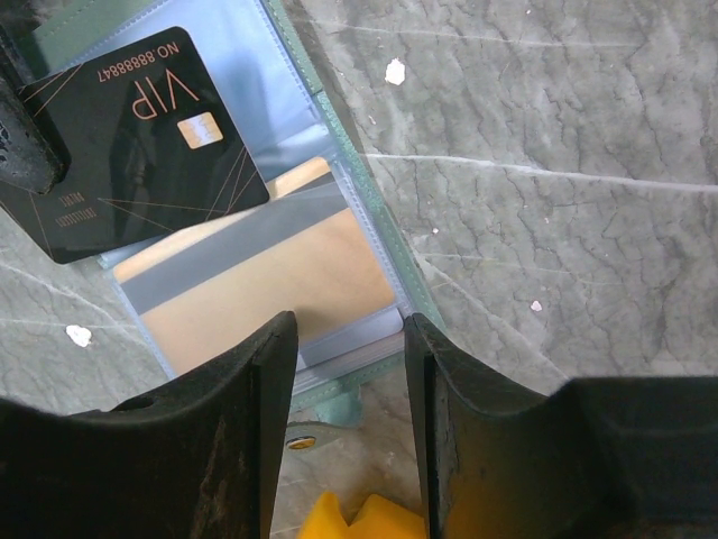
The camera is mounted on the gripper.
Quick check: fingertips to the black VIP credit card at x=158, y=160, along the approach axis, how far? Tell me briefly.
Still 2.8 centimetres.
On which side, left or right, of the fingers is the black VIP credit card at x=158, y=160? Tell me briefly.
My answer: left.
